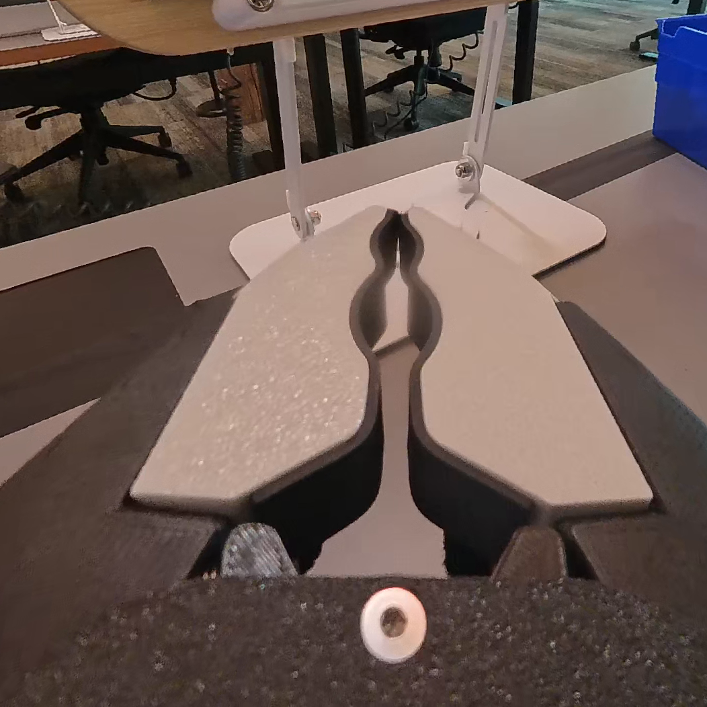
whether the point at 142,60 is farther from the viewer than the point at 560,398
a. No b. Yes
b
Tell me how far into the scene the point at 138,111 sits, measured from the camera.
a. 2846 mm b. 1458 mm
a
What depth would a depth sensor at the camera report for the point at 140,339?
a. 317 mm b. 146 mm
a
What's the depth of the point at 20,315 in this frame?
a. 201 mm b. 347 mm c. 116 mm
b
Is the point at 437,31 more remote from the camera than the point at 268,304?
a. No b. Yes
b
